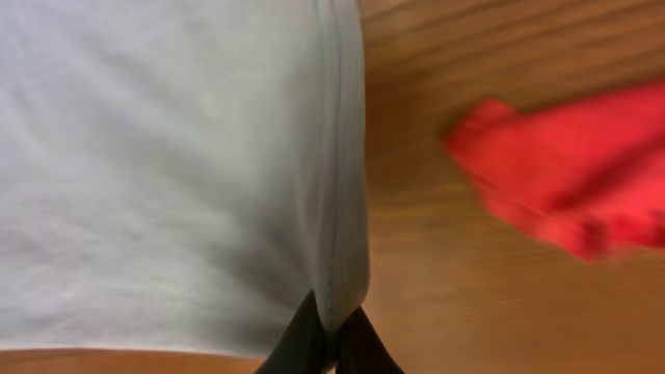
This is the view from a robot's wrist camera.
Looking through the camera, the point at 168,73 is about 17.2 cm away.
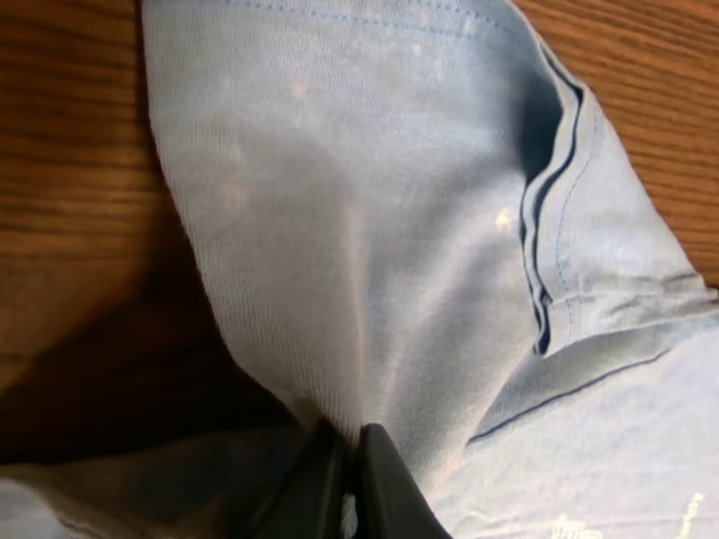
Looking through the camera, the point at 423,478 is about 16.9 cm away.
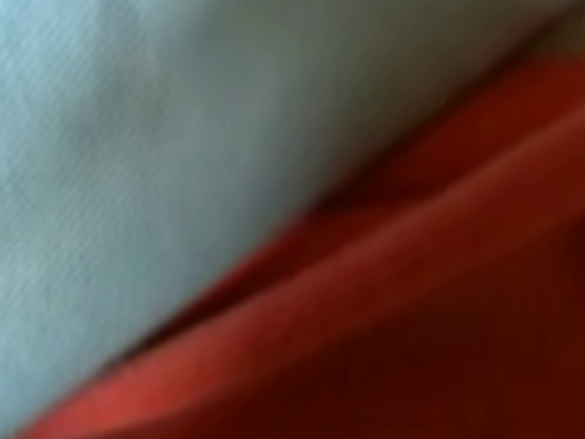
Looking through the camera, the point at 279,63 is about 9.2 cm away.
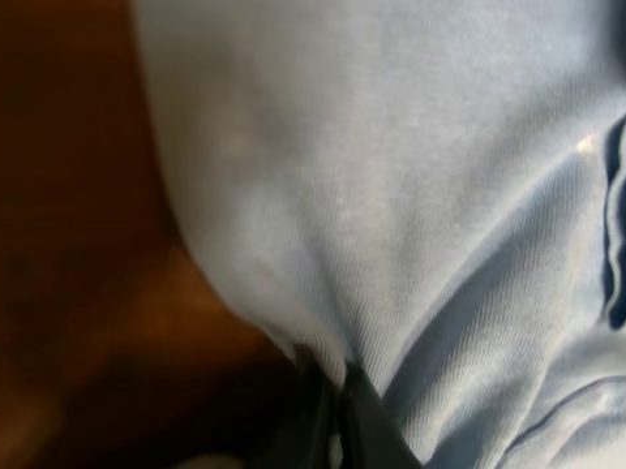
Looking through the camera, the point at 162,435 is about 9.3 cm away.
